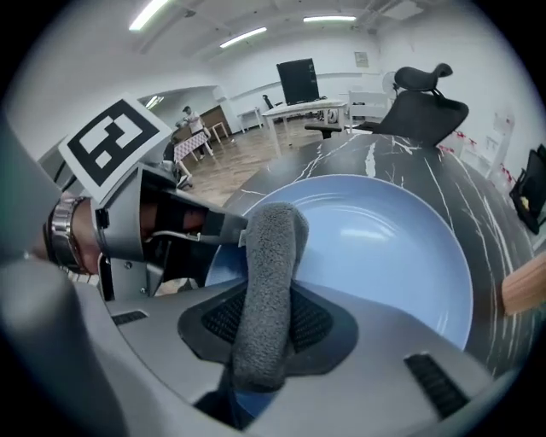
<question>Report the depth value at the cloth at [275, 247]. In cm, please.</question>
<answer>9.7 centimeters</answer>
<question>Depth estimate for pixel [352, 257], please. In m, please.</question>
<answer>0.117 meters</answer>
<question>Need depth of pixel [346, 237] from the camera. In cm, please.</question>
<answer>13.2 centimeters</answer>
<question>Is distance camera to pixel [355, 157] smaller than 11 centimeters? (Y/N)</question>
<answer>N</answer>
